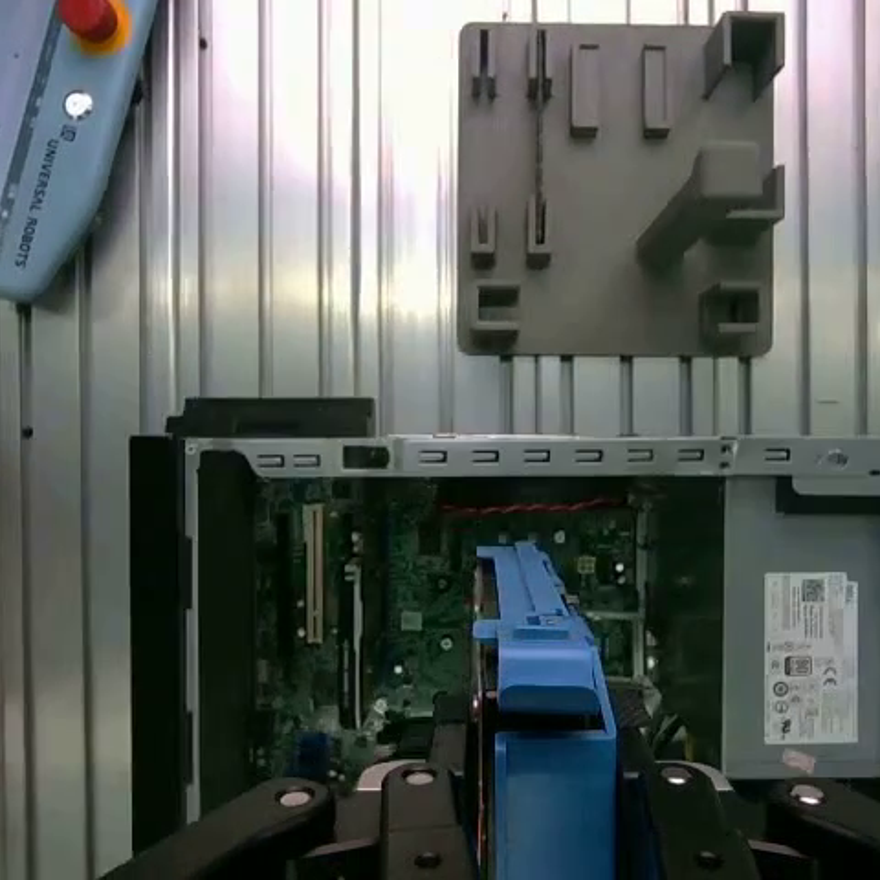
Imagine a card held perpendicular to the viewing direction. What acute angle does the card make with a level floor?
~3 degrees
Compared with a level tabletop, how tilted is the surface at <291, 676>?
~3 degrees
